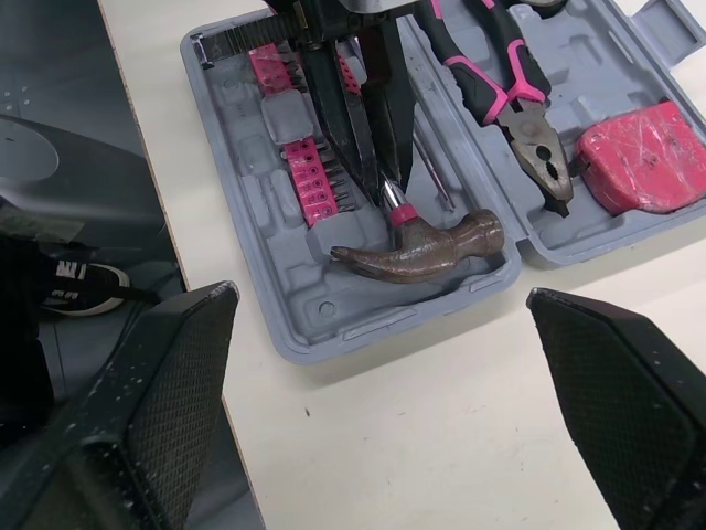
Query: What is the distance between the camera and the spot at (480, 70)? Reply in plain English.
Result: Around 23.8 cm.
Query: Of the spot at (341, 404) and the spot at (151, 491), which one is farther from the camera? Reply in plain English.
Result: Farther: the spot at (341, 404)
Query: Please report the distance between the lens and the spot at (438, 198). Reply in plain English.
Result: The spot at (438, 198) sits about 21.6 cm away.
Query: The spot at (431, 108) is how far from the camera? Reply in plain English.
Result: 22.7 cm or so.
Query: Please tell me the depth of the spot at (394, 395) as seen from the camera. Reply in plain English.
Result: Roughly 20.0 cm.
